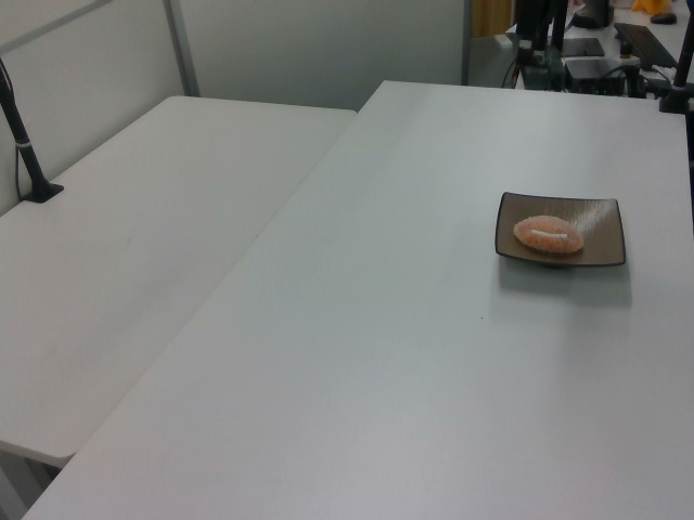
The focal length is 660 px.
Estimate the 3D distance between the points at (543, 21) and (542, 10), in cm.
1.9
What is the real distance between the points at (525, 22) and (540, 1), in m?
0.04
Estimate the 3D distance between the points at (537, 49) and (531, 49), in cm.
9.6
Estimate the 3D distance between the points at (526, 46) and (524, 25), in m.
0.03
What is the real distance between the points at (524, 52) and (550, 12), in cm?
9.4
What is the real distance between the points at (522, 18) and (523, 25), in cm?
2.7
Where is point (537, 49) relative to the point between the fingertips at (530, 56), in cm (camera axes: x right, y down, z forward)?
1.9, -2.2, 3.2
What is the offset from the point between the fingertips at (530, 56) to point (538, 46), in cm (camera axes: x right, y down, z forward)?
2.0, -2.6, 2.9
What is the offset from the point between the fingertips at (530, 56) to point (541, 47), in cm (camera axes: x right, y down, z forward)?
2.4, -2.4, 2.8
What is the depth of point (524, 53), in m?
0.94
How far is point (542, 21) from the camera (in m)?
0.92
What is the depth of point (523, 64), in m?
0.95
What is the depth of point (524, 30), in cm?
90.7
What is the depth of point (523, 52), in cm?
93.6
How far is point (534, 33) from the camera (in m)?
0.90
